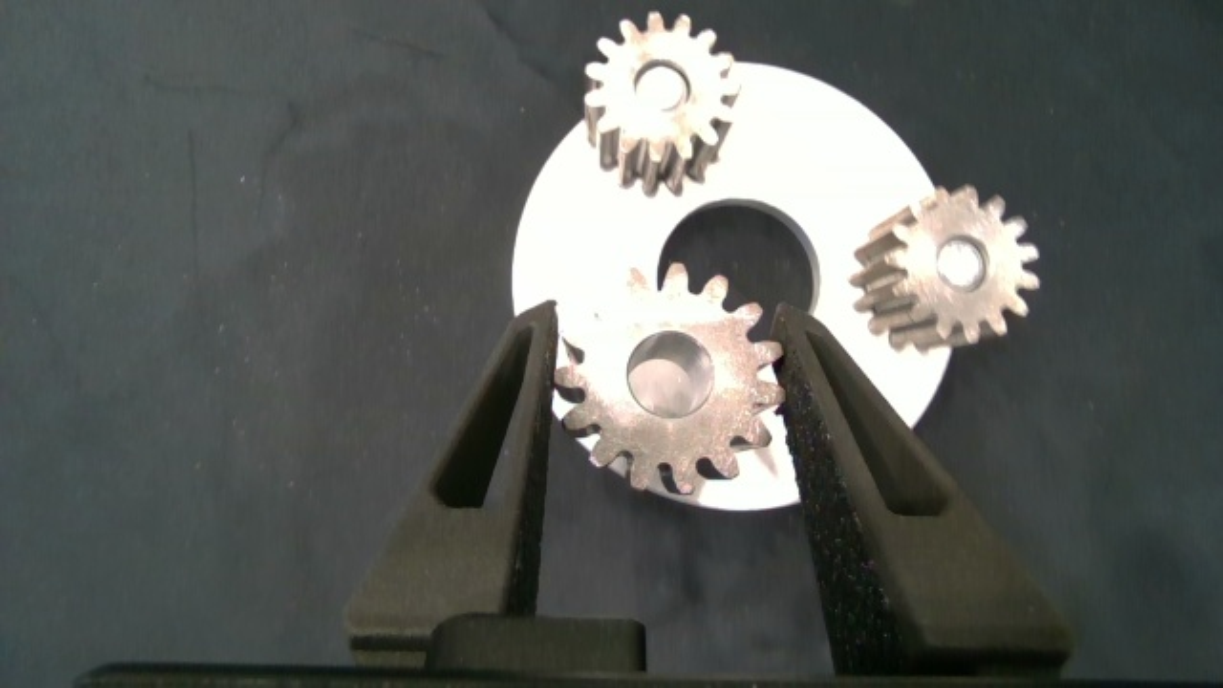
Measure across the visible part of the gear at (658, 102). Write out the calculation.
Actual size ≈ 4.1 cm
Edges: (588, 84), (729, 121)
Apparent size = √((729 − 588)² + (121 − 84)²) = 146 px
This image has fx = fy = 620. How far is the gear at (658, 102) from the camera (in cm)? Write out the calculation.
Depth = focal length × actual size / apparent size = 620 × 4.1 / 146 = 17.4 cm
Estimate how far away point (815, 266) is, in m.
0.199
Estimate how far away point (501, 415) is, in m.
0.098
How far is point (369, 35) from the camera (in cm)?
20.3
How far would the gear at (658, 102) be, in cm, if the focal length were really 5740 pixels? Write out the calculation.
Depth = focal length × actual size / apparent size = 5740 × 4.1 / 146 = 161.2 cm
